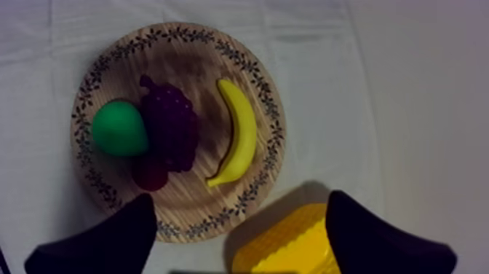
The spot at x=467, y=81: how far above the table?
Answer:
About 0.200 m
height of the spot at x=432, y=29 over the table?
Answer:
About 0.157 m
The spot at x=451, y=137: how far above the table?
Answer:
About 0.155 m
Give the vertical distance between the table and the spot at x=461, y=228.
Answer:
About 0.173 m
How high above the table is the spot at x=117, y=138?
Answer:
About 0.049 m
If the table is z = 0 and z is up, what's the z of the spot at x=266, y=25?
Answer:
About 0.000 m
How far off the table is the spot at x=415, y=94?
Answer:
About 0.093 m
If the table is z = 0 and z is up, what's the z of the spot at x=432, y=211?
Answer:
About 0.108 m
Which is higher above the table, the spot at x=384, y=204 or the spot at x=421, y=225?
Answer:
The spot at x=421, y=225
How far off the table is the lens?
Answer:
About 0.382 m
